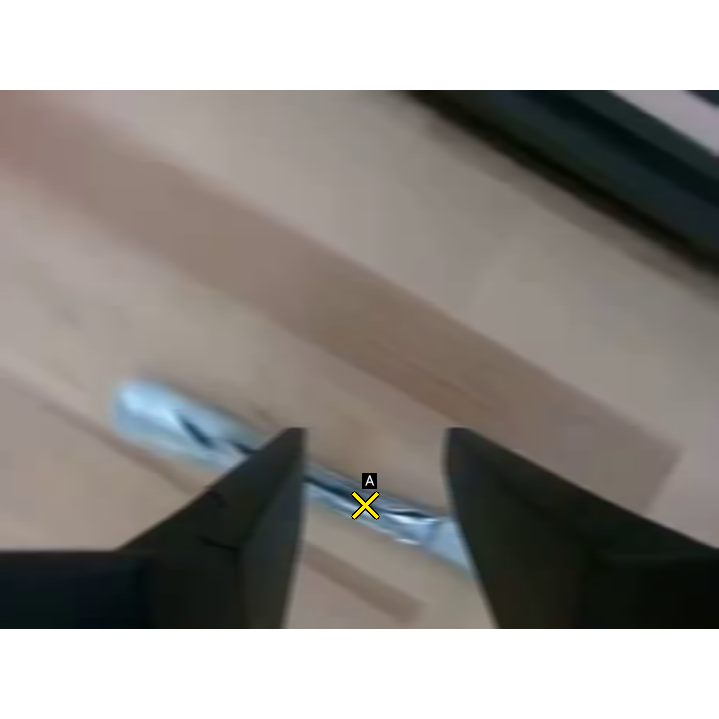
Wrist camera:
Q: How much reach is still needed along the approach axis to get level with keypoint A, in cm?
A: 3.6 cm
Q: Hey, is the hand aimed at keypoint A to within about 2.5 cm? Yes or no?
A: no
